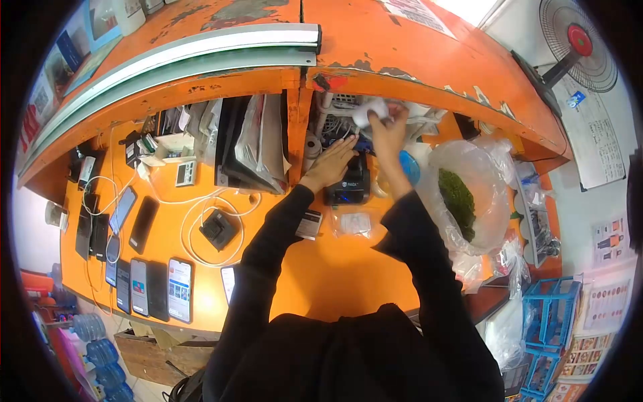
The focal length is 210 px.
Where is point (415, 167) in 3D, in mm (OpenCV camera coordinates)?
(203, -81, 449)

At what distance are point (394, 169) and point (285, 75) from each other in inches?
9.03

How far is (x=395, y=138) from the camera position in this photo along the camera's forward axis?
31.9 cm

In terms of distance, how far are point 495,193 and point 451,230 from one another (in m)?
0.230

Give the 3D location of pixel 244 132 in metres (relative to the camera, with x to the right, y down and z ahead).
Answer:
(-0.138, -0.113, 0.304)

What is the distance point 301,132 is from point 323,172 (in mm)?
144

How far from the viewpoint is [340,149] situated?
448mm

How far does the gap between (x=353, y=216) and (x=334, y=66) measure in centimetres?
42.2

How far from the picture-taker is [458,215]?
18.82 inches

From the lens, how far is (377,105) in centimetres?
32.6

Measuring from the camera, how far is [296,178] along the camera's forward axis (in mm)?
482

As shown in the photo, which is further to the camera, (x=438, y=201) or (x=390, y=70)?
(x=438, y=201)

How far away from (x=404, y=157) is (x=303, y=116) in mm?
280

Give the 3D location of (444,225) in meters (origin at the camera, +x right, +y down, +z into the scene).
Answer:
(0.207, 0.043, 0.328)

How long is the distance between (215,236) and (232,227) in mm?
51

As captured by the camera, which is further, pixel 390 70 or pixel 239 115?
pixel 239 115

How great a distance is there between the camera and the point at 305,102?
9.21 inches

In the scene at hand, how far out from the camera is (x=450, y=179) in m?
0.511

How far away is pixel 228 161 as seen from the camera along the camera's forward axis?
32.4 centimetres

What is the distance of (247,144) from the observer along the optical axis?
11.77 inches
